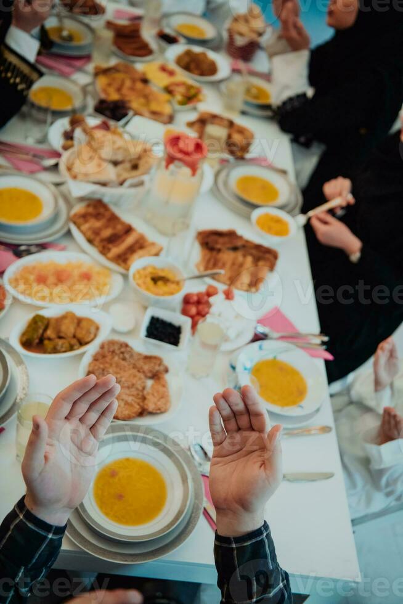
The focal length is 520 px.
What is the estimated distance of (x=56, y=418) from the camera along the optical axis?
107cm

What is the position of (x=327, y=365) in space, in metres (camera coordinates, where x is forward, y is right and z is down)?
(2.31, 0.56, 0.28)

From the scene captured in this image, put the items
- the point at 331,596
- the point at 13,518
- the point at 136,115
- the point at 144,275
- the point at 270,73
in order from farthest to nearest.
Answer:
the point at 270,73 > the point at 136,115 > the point at 144,275 > the point at 331,596 > the point at 13,518

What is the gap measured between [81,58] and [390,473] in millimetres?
2440

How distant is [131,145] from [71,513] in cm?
147

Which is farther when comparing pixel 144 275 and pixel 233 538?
pixel 144 275

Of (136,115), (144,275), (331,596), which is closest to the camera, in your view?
(331,596)

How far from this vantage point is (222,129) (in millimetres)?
2441

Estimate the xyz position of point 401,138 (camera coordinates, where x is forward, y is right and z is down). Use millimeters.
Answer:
(2248, 867, -710)

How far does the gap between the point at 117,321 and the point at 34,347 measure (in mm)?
264

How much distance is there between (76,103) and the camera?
2336mm

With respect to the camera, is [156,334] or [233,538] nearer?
[233,538]

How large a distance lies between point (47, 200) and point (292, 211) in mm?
1079

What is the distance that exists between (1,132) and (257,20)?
2.02m

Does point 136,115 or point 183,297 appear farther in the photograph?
point 136,115

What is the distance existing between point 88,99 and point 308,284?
1343 mm

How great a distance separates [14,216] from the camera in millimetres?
1765

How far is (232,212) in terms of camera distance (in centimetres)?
225

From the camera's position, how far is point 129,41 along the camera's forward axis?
2.85 metres

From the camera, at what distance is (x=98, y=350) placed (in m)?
1.47

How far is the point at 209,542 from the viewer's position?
122cm

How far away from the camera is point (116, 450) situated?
4.17ft

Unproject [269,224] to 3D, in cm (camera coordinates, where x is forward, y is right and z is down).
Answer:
(216, 28, -33)
